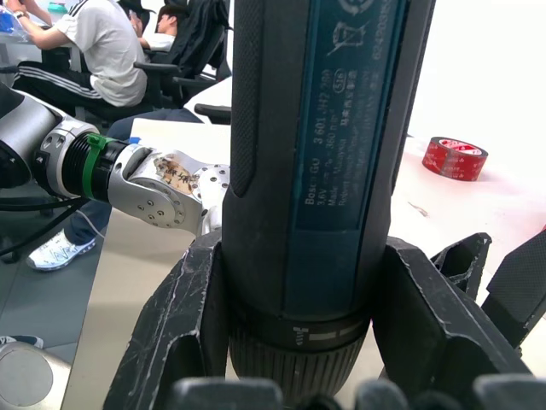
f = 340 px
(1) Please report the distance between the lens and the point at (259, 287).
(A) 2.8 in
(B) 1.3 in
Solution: A
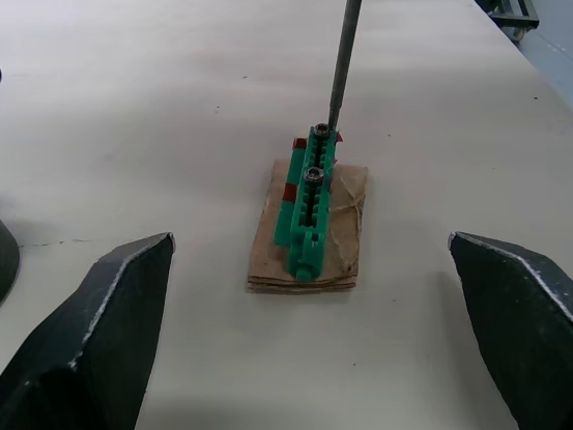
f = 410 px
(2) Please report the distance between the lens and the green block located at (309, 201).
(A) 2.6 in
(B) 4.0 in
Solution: B
